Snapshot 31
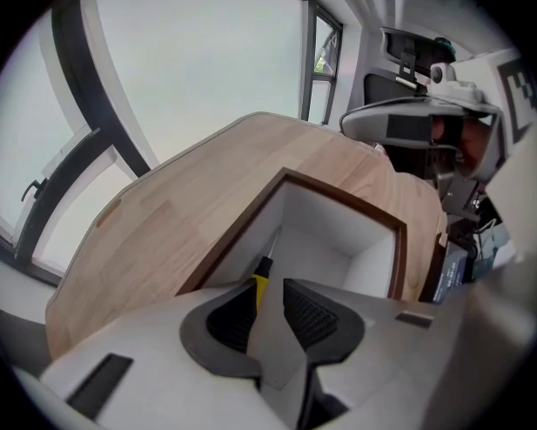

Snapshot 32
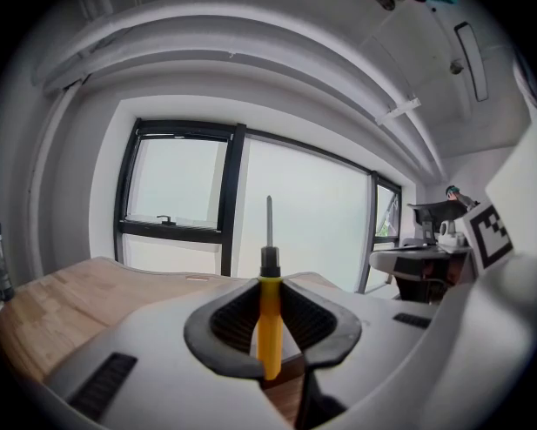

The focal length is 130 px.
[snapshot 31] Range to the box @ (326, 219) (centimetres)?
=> about 13.3 cm
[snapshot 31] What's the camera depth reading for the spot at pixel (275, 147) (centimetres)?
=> about 31.8 cm
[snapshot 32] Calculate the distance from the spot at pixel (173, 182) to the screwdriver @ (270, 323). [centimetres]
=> about 114.0 cm
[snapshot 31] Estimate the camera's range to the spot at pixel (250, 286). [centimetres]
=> about 8.7 cm
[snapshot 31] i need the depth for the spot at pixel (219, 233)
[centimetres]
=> about 19.2 cm
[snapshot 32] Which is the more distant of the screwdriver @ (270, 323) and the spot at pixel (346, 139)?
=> the spot at pixel (346, 139)
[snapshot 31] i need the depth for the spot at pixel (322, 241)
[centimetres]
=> about 17.0 cm
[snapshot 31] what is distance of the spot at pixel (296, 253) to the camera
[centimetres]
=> about 16.9 cm
